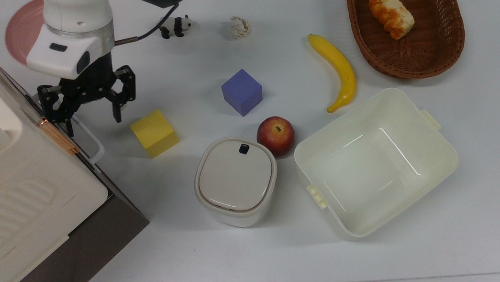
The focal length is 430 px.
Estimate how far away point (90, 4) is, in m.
0.54
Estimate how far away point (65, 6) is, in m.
0.53
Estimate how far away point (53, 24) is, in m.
0.55
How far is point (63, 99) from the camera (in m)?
0.68
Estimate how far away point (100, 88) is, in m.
0.67
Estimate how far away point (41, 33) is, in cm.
56.3
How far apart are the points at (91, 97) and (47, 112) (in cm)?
6.6
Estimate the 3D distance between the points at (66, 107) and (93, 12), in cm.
19.3
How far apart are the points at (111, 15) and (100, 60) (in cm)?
7.0
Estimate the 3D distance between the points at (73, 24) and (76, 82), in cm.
10.6
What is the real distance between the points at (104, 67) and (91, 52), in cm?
5.8
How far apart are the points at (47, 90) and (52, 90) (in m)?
0.008
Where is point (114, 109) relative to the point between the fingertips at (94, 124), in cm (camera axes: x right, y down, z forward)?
3.2, -2.6, 0.9
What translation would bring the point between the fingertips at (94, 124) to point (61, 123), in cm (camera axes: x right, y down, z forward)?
-2.8, -0.4, -5.3
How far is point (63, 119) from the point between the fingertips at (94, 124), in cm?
6.7
